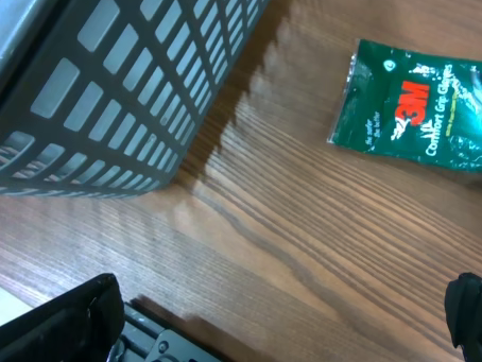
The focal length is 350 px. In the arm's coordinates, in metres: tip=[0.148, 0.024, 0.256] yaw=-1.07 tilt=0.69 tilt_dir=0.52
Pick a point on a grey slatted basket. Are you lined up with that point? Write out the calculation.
Grey slatted basket: pixel (82, 108)
Where the gripper would land, going straight down: (293, 263)
Error right in the picture ≈ -0.107 m
Error up in the picture ≈ 0.081 m
Picture right, in the arm's axes = (cos(yaw), sin(yaw)) = (cos(-1.07), sin(-1.07)) = (0.480, -0.877)
Picture up, in the arm's axes = (-sin(yaw), cos(yaw)) = (0.877, 0.480)
Move = error right · picture right + error up · picture up = -0.107 · (0.480, -0.877) + 0.081 · (0.877, 0.480) = (0.020, 0.133) m
New position = tip + move = (0.148, 0.024) + (0.020, 0.133) = (0.168, 0.157) m
Distance to move = √(0.020² + 0.133²) = 0.134 m
Lined up (within 0.02 m)? 0.134 ≥ 0.02, so no
